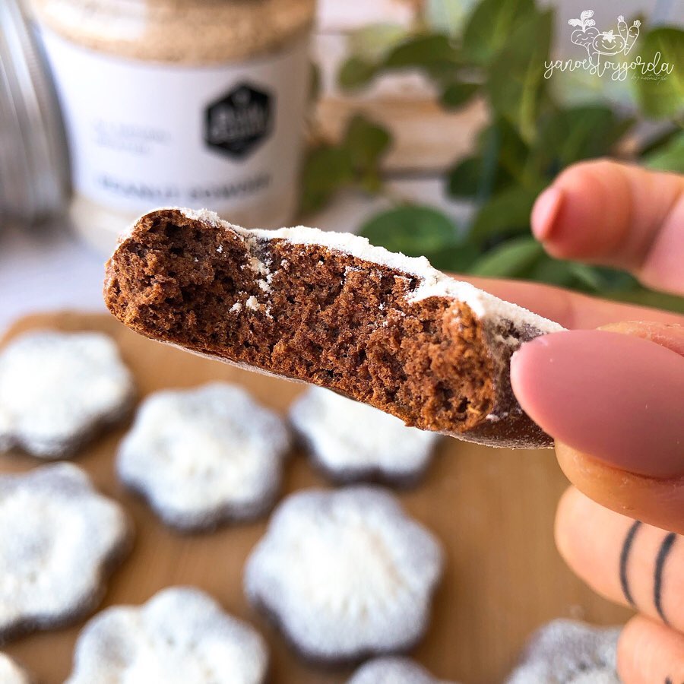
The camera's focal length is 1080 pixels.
Query: Grasp planning: width of the flower-shaped cookie at <345, 573>, in mm?
Result: 61
Query: How far does the jar label lie from the point of view of this shot, in mm?
Result: 414
